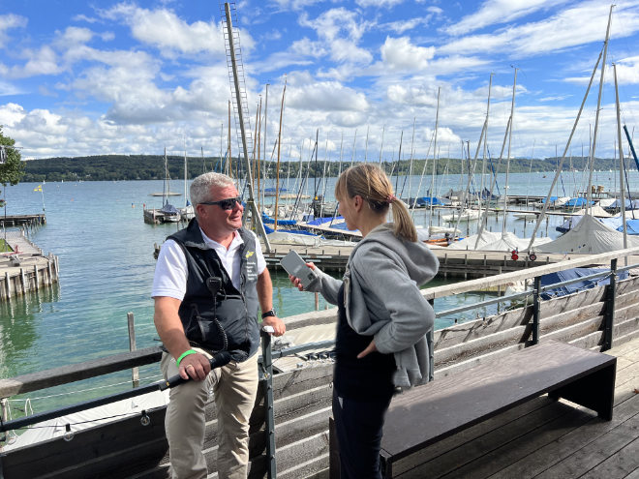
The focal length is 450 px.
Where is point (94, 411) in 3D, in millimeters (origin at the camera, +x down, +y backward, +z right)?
(2907, -7656, -3798)

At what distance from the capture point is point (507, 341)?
3.63 meters

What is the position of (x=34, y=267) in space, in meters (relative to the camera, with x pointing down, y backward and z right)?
(1.46, -23.59, -14.82)

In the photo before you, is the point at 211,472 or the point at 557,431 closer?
the point at 211,472

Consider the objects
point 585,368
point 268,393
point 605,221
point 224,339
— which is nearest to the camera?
point 224,339

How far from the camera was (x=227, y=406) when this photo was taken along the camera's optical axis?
2.18 m

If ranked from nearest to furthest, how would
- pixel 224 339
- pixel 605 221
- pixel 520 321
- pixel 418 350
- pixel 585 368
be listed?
1. pixel 418 350
2. pixel 224 339
3. pixel 585 368
4. pixel 520 321
5. pixel 605 221

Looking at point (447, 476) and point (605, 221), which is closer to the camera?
point (447, 476)

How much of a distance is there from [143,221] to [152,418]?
208ft

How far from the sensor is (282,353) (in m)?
2.32

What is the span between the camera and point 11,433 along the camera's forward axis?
8984 mm

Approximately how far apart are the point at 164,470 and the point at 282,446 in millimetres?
658

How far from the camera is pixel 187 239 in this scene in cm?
203

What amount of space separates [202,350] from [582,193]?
62.3 metres

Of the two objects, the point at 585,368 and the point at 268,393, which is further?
the point at 585,368

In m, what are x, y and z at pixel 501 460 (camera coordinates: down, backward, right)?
(1.33, -2.74, 1.10)

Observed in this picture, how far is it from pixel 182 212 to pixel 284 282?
3306 centimetres

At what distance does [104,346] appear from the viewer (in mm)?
15789

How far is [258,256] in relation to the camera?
2.31m

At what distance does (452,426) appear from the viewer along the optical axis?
226 cm

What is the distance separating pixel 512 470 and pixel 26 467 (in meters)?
2.48

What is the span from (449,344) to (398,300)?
73.8 inches

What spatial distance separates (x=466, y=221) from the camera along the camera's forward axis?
49688mm
